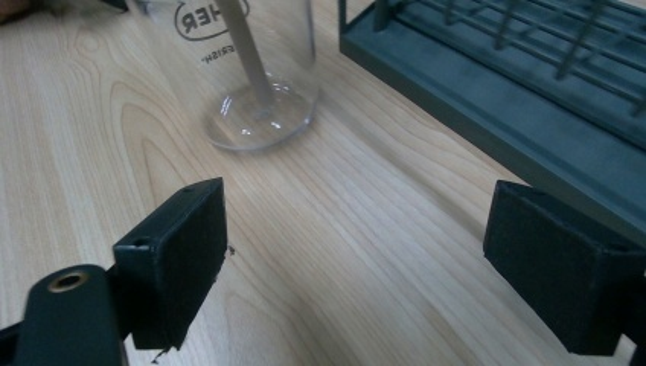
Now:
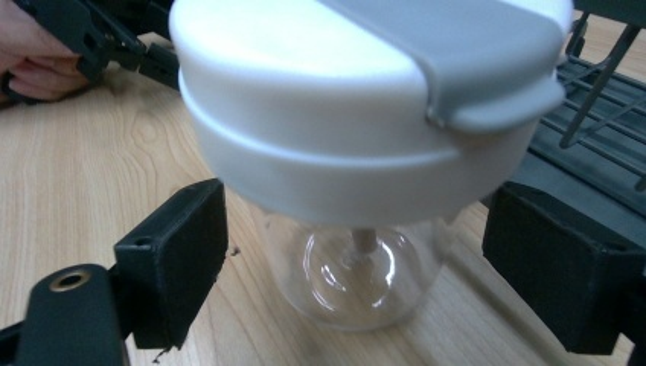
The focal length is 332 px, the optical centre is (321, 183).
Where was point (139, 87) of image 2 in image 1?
[79, 9]
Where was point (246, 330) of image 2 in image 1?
[172, 166]
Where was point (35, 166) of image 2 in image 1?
out of view
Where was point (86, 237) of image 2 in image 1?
[40, 122]
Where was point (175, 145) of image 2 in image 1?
[115, 52]
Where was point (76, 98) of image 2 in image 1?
[18, 21]
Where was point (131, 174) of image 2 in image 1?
[77, 76]
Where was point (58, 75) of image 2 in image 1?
out of view
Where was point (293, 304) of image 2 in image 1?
[209, 147]
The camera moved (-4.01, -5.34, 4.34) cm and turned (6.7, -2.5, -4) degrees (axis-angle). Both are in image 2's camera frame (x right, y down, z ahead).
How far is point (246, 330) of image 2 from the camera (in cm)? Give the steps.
Same point in image 1: (172, 166)
Lens distortion: small
Corrected for the turn = (172, 166) rotated by (-6.7, 2.5, 4) degrees = (189, 195)
Disparity in y = 195 - 330 = -135 px
Pixels from centre = 195 - 183 = 12 px
Depth = (focal length × move down - pixels from centre × move ahead) / disparity = (332 × (-5.34) - 12 × 4.34) / (-135) = (-1772.88 - 52.08) / (-135) = -1824.96 / (-135) = 13.5 cm
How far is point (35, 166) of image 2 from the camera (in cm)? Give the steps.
Same point in image 1: out of view, so can't triangulate
Depth ≈ 21.3 cm
